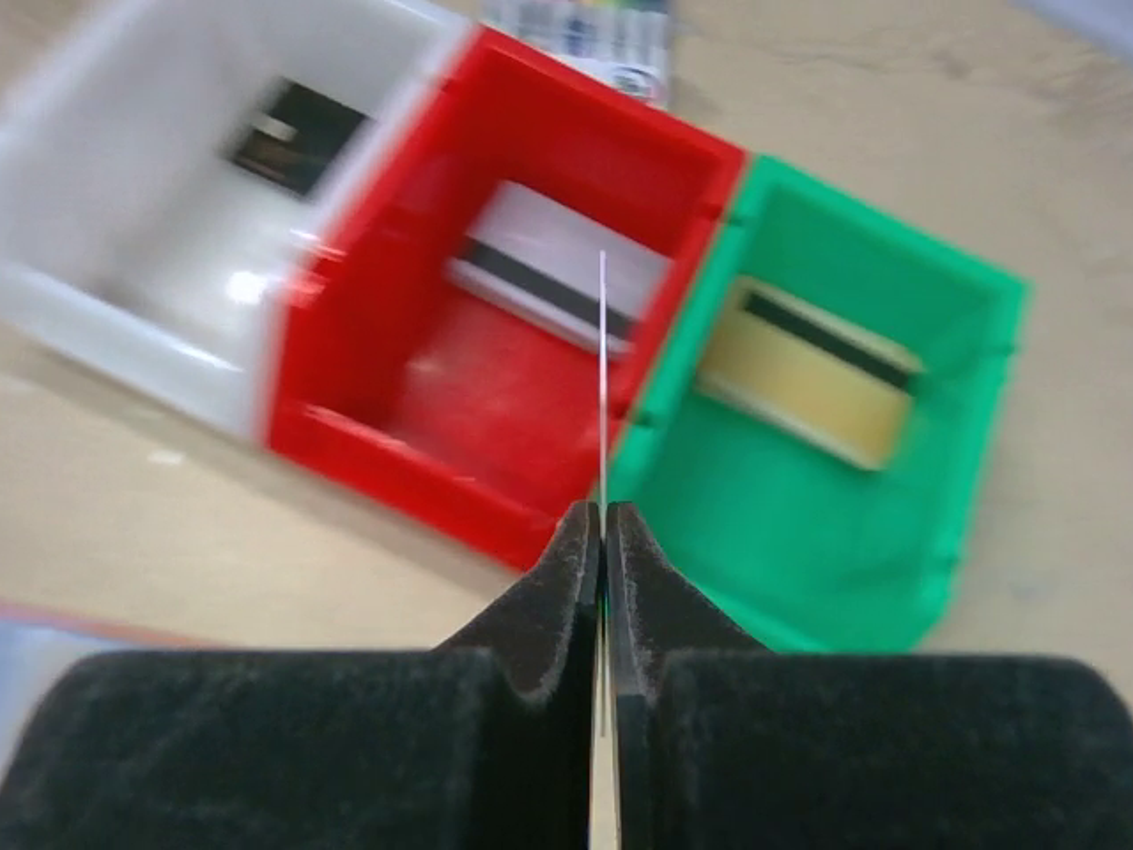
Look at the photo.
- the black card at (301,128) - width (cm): 4.5
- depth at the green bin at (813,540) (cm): 33.1
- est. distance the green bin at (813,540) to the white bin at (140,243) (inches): 12.6
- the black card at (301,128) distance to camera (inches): 14.1
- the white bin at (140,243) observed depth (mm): 334
